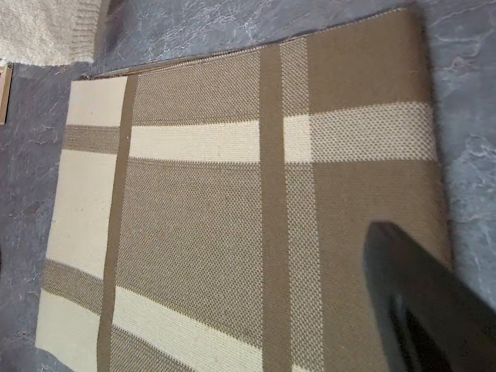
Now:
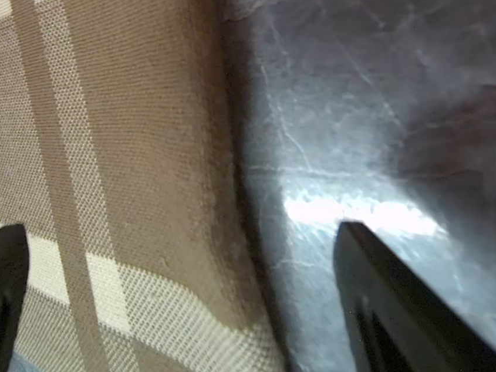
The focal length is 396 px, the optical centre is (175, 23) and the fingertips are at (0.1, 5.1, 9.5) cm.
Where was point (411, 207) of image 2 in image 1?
out of view
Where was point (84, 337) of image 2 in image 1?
out of view
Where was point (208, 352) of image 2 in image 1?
out of view
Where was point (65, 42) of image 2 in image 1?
[308, 196]
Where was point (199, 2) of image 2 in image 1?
[438, 204]
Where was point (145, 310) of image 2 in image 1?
out of view
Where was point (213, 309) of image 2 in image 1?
out of view
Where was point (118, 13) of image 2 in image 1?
[365, 191]
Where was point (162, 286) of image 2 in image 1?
out of view
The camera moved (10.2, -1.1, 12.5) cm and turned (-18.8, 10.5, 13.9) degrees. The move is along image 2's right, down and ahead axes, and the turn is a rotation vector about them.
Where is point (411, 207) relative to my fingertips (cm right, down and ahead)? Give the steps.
In image 1: out of view, so can't triangulate
Depth ≈ 10.7 cm
Right of the camera ≈ 6.4 cm
Down from the camera ≈ 4.6 cm
From the fingertips = (right, down, depth) - fingertips = (6.4, 4.6, 10.7) - (0.1, 5.1, 9.5) = (6.3, -0.5, 1.2) cm
Between the fingers? no
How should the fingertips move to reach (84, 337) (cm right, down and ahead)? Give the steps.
In image 1: out of view, so can't triangulate
Depth ≈ 19.9 cm
Right of the camera ≈ -4.6 cm
Down from the camera ≈ 14.8 cm
From the fingertips = (right, down, depth) - fingertips = (-4.6, 14.8, 19.9) - (0.1, 5.1, 9.5) = (-4.7, 9.7, 10.4) cm
Between the fingers? no
